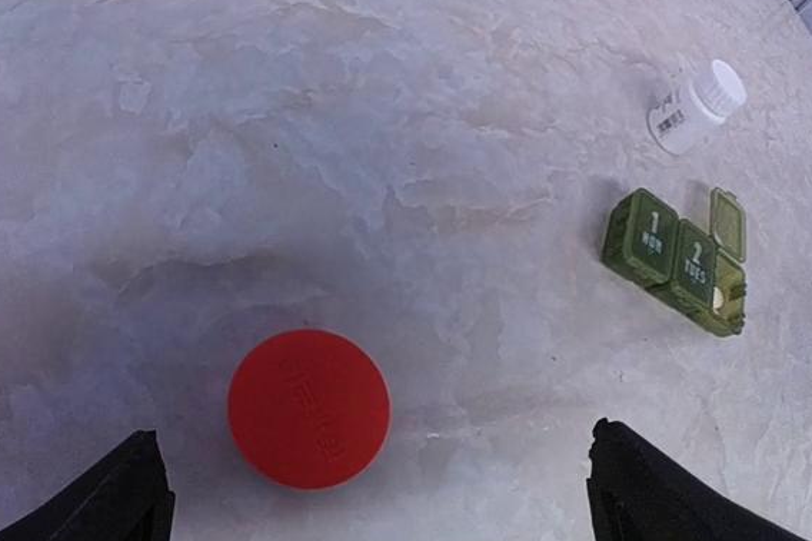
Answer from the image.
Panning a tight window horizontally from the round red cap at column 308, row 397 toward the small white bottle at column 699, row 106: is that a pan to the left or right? right
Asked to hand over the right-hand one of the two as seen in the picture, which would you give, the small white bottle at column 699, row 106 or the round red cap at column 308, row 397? the small white bottle
